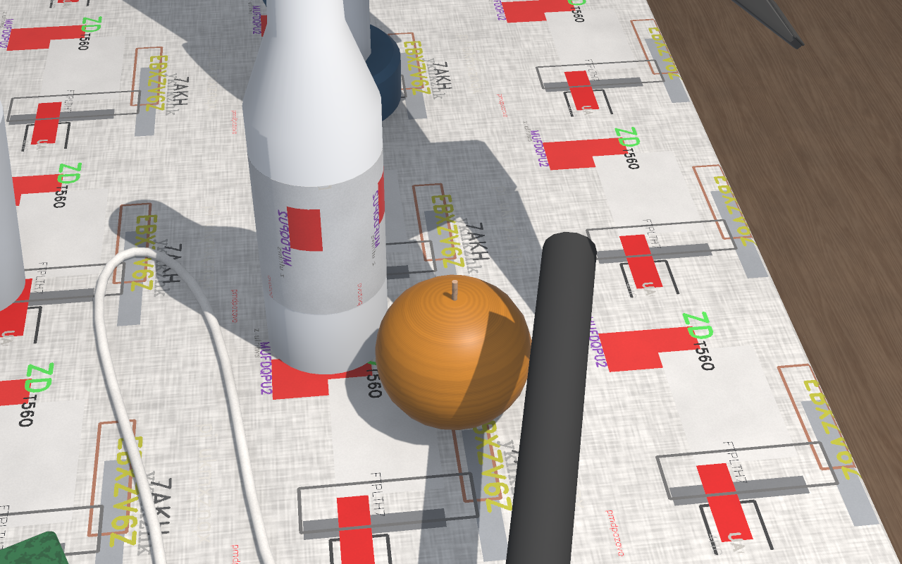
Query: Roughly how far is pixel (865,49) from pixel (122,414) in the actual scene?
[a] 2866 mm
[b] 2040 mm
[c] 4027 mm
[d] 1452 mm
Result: [b]
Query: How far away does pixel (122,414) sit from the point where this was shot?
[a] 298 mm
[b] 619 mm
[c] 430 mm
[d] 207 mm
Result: [b]
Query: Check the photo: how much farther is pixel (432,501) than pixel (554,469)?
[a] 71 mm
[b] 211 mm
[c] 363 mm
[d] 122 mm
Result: [d]
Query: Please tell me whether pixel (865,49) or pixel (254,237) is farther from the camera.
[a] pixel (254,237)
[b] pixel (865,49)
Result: [b]
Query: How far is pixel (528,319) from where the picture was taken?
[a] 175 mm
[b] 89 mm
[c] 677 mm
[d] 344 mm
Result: [c]
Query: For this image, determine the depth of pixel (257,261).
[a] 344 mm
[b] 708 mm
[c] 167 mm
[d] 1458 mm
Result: [b]
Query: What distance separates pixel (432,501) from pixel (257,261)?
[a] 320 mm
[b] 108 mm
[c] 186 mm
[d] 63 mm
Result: [c]
